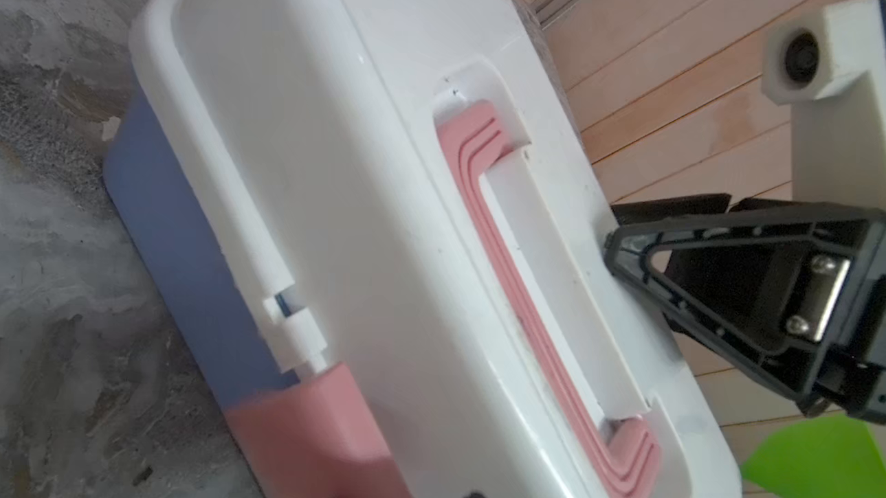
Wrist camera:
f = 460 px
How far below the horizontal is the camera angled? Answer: 34°
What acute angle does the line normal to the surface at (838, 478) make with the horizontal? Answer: 8°
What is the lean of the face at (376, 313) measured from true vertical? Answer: 5°
